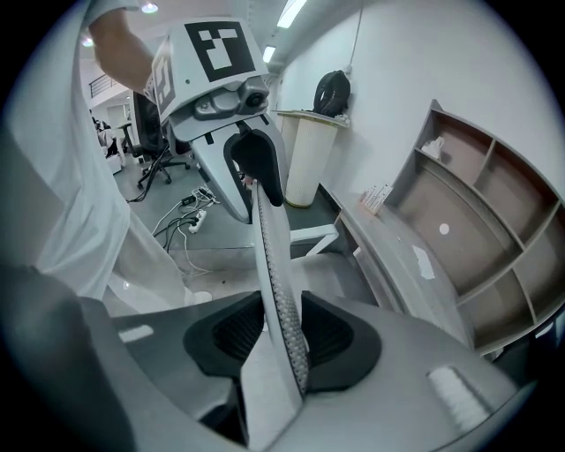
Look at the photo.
Looking through the camera, the spot at column 325, row 206 is about 130.1 centimetres away.
Measured from the camera, the closer of the spot at column 263, row 143 and the spot at column 285, row 304 is the spot at column 285, row 304.
The Euclidean distance from the spot at column 267, row 207 to the spot at column 269, row 154 measures 6.3 centimetres.
Comparing how far the spot at column 307, row 199 and the spot at column 269, row 154 are from the camera, the nearer is the spot at column 269, row 154.
The spot at column 325, row 188 has a depth from the camera of 140.5 centimetres.
